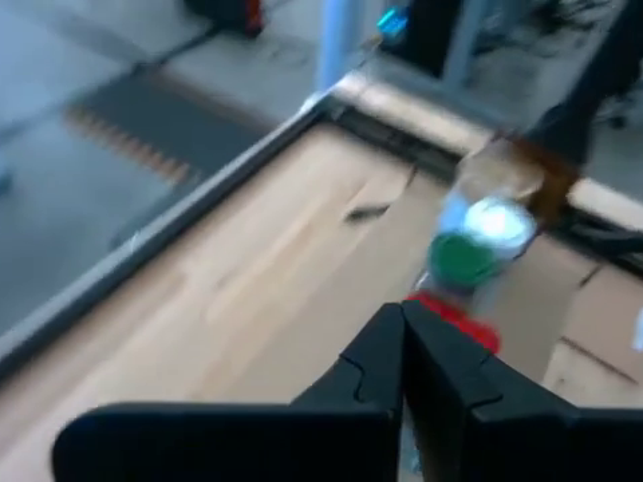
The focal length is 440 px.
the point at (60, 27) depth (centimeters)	236.1
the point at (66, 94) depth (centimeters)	200.4
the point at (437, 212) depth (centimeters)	44.2
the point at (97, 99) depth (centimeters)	199.8
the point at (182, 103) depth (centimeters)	203.4
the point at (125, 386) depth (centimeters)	45.4
